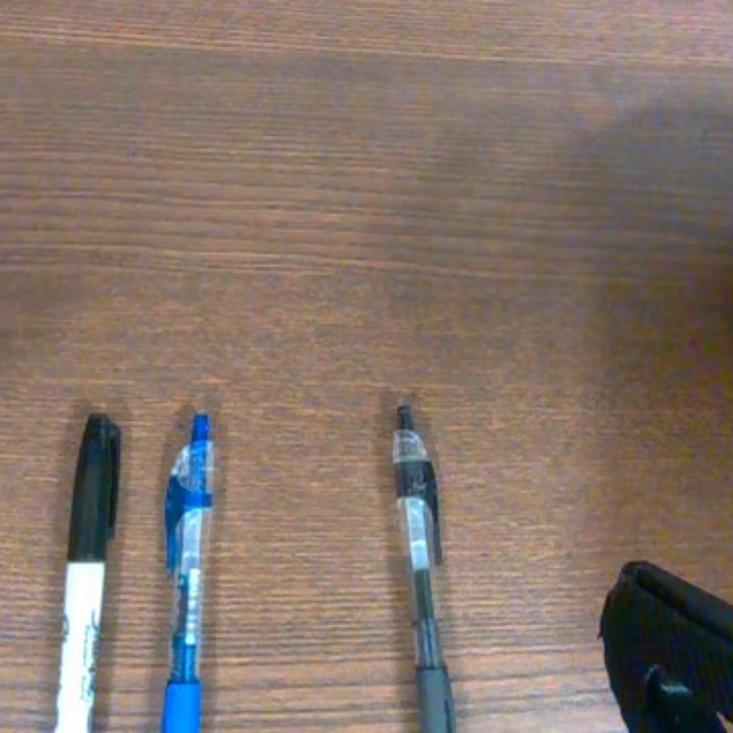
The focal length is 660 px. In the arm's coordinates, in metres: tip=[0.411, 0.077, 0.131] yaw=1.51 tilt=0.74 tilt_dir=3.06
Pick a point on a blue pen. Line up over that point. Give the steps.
Blue pen: pixel (186, 581)
Going straight down, the gripper lands at: (286, 578)
Error right in the image: about -0.033 m
Error up in the image: about -0.001 m
Image right, in the arm's axes = (cos(yaw), sin(yaw)) = (cos(1.51), sin(1.51)) = (0.061, 0.998)
Image up, in the arm's axes = (-sin(yaw), cos(yaw)) = (-0.998, 0.061)
Move = error right * image right + error up * image up = -0.033 * (0.061, 0.998) + (-0.001) * (-0.998, 0.061) = (-0.001, -0.033) m
Target = tip + move = (0.411, 0.077) + (-0.001, -0.033) = (0.410, 0.044) m
Length of the move = sqrt((-0.001)^2 + (-0.033)^2) = 0.033 m
Lined up to begin with (within 0.02 m)? 0.033 >= 0.02, so no
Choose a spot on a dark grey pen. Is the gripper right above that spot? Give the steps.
Dark grey pen: pixel (418, 550)
Going straight down, the gripper lands at: (286, 578)
Error right in the image: about 0.045 m
Error up in the image: about 0.010 m
Image right, in the arm's axes = (cos(yaw), sin(yaw)) = (cos(1.51), sin(1.51)) = (0.061, 0.998)
Image up, in the arm's axes = (-sin(yaw), cos(yaw)) = (-0.998, 0.061)
Move = error right * image right + error up * image up = 0.045 * (0.061, 0.998) + 0.010 * (-0.998, 0.061) = (-0.007, 0.046) m
Target = tip + move = (0.411, 0.077) + (-0.007, 0.046) = (0.404, 0.123) m
Length of the move = sqrt((-0.007)^2 + 0.046^2) = 0.047 m
Lined up (within 0.02 m)? 0.047 >= 0.02, so no
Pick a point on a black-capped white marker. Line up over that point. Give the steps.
Black-capped white marker: pixel (84, 571)
Going straight down, the gripper lands at: (286, 578)
Error right in the image: about -0.066 m
Error up in the image: about 0.002 m
Image right, in the arm's axes = (cos(yaw), sin(yaw)) = (cos(1.51), sin(1.51)) = (0.061, 0.998)
Image up, in the arm's axes = (-sin(yaw), cos(yaw)) = (-0.998, 0.061)
Move = error right * image right + error up * image up = -0.066 * (0.061, 0.998) + 0.002 * (-0.998, 0.061) = (-0.006, -0.066) m
Target = tip + move = (0.411, 0.077) + (-0.006, -0.066) = (0.405, 0.011) m
Length of the move = sqrt((-0.006)^2 + (-0.066)^2) = 0.066 m
Lined up to begin with (within 0.02 m)? 0.066 >= 0.02, so no
